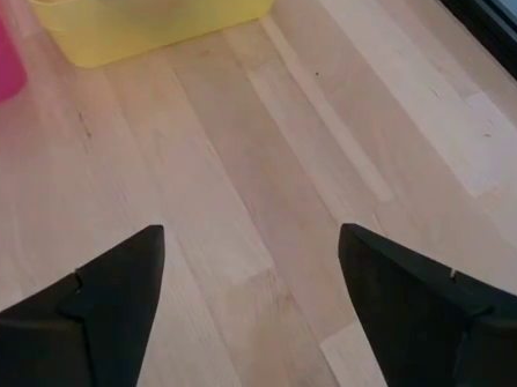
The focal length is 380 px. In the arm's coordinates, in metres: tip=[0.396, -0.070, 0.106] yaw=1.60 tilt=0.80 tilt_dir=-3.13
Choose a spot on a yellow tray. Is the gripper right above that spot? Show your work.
Yellow tray: at (111, 23)
Spot straight below the gripper: (236, 298)
Error right in the image ≈ -0.082 m
Error up in the image ≈ 0.167 m
Image right, in the arm's axes = (cos(yaw), sin(yaw)) = (cos(1.60), sin(1.60)) = (-0.029, 1.000)
Image up, in the arm's axes = (-sin(yaw), cos(yaw)) = (-1.000, -0.029)
Move = error right · image right + error up · image up = -0.082 · (-0.029, 1.000) + 0.167 · (-1.000, -0.029) = (-0.165, -0.087) m
New position = tip + move = (0.396, -0.070) + (-0.165, -0.087) = (0.231, -0.157) m
Length of the move = √((-0.165)² + (-0.087)²) = 0.187 m
Lined up (within 0.02 m)? 0.187 ≥ 0.02, so no
